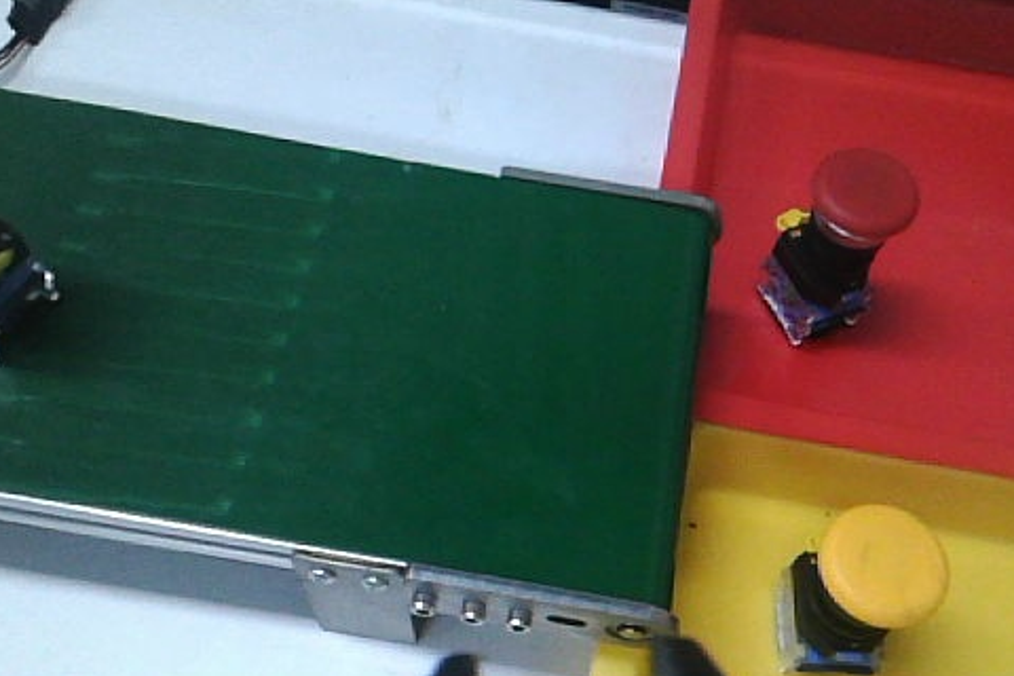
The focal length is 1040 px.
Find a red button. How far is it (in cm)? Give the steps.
Position in the image: (865, 189)
Opposite edges: (819, 164), (911, 220)
Span in the image = √((911 - 819)² + (220 - 164)²) = 108 px
Real span ≈ 3.8 cm
Distance from the camera = focal length × real span / span in the image = 1040 × 3.8 / 108 = 36.6 cm
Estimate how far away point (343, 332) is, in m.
0.335
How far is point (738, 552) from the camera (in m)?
0.384
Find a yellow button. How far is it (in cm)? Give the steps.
Position in the image: (884, 562)
Opposite edges: (836, 519), (930, 613)
Span in the image = √((930 - 836)² + (613 - 519)²) = 133 px
Real span ≈ 3.7 cm
Distance from the camera = focal length × real span / span in the image = 1040 × 3.7 / 133 = 28.9 cm
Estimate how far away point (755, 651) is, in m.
0.367
